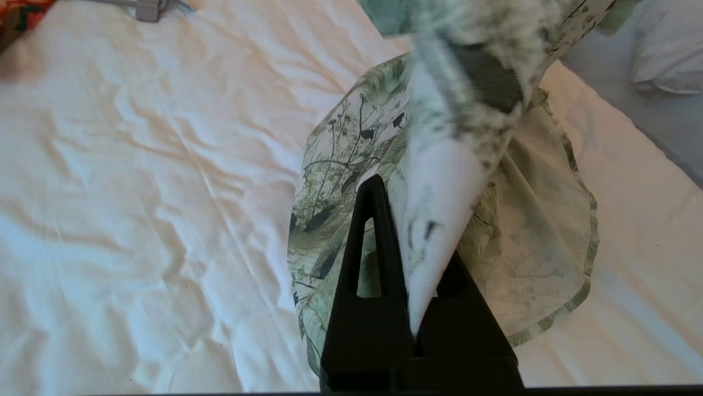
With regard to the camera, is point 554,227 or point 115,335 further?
point 554,227

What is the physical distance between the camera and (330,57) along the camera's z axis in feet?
1.676

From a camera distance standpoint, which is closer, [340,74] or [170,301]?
[170,301]

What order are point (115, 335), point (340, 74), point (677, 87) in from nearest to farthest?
point (115, 335), point (340, 74), point (677, 87)

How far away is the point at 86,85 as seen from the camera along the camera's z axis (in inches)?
17.02

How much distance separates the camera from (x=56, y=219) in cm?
33.2

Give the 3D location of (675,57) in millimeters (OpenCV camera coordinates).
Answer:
(680, -296, 756)

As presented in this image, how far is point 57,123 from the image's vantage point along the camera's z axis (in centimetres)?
39.6

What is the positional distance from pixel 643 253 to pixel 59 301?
563mm

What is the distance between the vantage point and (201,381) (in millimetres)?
277

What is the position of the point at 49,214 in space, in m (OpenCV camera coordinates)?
(-0.277, 0.015, 0.334)

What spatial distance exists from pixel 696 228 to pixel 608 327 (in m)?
0.201

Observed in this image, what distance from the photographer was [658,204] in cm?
43.3

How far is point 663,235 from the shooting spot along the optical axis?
1.332ft

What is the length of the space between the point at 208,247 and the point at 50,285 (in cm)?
12.5

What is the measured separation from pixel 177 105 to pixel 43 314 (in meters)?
0.251

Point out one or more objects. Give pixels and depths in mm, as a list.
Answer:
- shirt [536, 249]: 364 mm

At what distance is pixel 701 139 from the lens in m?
0.821
